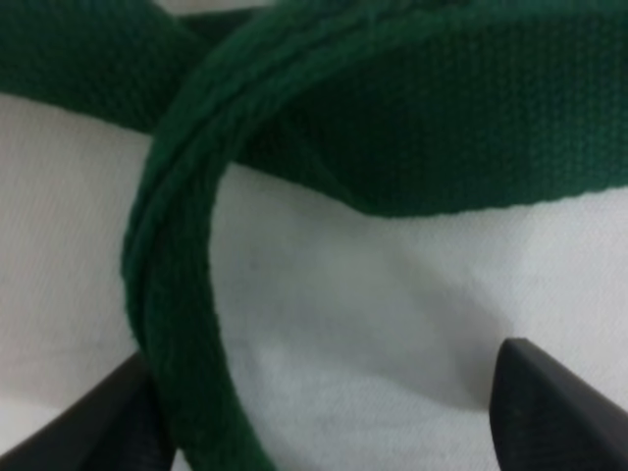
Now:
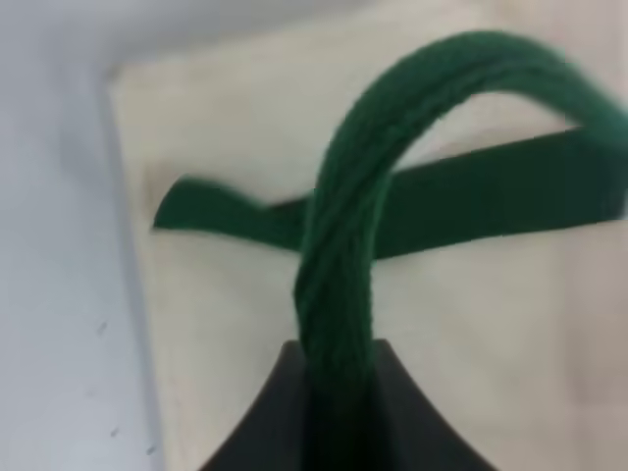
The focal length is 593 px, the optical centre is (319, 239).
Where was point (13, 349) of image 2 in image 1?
out of view
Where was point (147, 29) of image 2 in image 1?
out of view
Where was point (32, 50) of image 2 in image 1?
out of view
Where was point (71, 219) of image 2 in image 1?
out of view
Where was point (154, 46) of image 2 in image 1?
out of view
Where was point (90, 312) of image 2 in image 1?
out of view
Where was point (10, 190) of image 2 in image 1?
out of view
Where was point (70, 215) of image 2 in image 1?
out of view
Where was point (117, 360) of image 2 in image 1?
out of view
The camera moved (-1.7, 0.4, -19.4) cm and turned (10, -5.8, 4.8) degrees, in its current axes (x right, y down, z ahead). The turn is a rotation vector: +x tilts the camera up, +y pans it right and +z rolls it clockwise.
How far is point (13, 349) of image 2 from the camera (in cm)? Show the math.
Match in image 1: out of view, so can't triangulate
Depth by eye ≈ 31.1 cm
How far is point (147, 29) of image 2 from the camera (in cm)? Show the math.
Match in image 1: out of view, so can't triangulate
Depth by eye ≈ 29.3 cm
